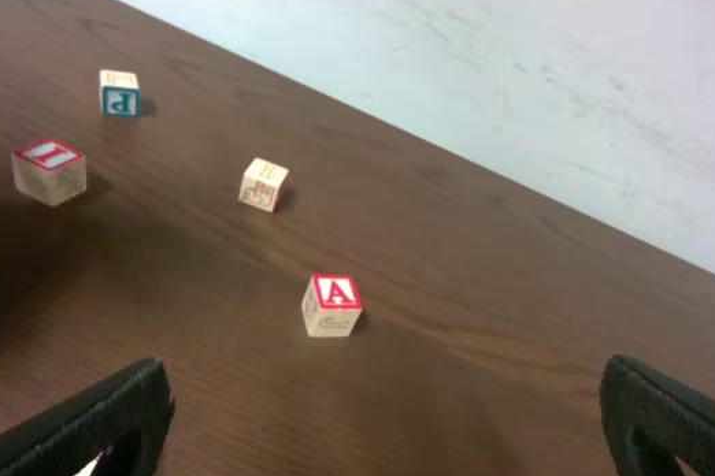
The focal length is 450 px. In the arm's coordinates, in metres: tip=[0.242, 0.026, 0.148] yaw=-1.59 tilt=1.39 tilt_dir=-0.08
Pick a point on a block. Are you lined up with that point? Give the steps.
Block: pixel (48, 163)
Spot straight below the gripper: below the picture
Offset right in the picture ≈ -0.189 m
Offset up in the picture ≈ 0.199 m
Picture right, in the arm's axes = (cos(yaw), sin(yaw)) = (cos(-1.59), sin(-1.59)) = (-0.019, -1.000)
Picture up, in the arm's axes = (-sin(yaw), cos(yaw)) = (1.000, -0.019)
Move = offset right × picture right + offset up × picture up = -0.189 × (-0.019, -1.000) + 0.199 × (1.000, -0.019) = (0.203, 0.185) m
Goal = tip + move = (0.242, 0.026) + (0.203, 0.185) = (0.445, 0.211) m
Distance to move = √(0.203² + 0.185²) = 0.275 m
Lined up (within 0.02 m)? 0.275 ≥ 0.02, so no
